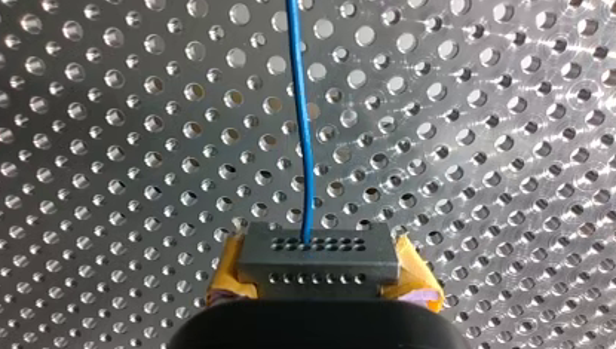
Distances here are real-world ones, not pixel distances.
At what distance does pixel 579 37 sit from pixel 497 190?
0.270ft

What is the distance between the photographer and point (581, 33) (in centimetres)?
21.0

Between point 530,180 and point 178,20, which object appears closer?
point 178,20

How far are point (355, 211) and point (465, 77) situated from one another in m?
0.090

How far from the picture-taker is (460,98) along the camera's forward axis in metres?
0.223

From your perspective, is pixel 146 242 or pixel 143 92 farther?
pixel 146 242

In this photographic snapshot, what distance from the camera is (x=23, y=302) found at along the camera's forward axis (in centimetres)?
28.5

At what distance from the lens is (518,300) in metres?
0.266

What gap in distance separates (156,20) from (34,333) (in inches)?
8.75

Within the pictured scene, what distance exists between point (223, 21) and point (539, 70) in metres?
0.153

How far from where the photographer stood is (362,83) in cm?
22.4

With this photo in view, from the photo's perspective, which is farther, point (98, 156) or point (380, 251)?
point (98, 156)

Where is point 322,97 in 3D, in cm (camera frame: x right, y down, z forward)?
(0.8, -3.9, 22.6)

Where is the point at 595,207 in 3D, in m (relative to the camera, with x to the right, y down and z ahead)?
(0.156, 0.018, 0.241)

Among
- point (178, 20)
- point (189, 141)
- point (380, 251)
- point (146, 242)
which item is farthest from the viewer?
point (146, 242)

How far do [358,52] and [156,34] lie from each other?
98 millimetres

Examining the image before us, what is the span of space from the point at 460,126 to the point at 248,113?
4.28 inches

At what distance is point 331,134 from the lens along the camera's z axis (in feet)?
0.774

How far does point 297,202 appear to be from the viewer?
0.249 metres

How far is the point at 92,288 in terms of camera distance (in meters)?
0.278

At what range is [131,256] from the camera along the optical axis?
0.268 metres

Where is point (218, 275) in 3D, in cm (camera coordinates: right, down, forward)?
(-2.4, 2.7, 12.1)

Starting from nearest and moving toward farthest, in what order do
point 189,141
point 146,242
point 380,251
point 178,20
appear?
point 380,251 < point 178,20 < point 189,141 < point 146,242
